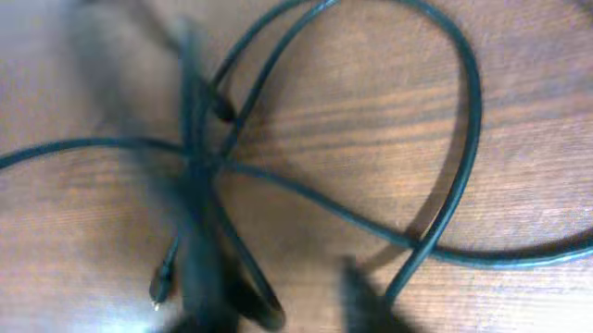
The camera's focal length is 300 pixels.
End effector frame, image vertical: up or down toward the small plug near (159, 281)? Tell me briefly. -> The answer is down.
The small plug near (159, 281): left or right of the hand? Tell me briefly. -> The answer is left.
